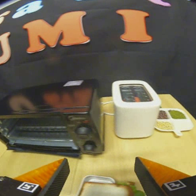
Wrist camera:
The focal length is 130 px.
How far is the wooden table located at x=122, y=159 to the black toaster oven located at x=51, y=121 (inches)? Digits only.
10.9

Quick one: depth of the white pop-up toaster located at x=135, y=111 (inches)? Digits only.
12.6

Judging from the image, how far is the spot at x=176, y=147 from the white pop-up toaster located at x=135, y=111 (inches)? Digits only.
7.9

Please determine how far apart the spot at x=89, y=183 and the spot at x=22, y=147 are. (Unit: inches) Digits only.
11.1

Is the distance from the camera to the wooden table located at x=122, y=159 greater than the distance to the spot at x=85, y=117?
Yes.

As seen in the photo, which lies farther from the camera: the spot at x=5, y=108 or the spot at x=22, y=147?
spot at x=22, y=147

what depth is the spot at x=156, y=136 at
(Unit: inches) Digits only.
15.4

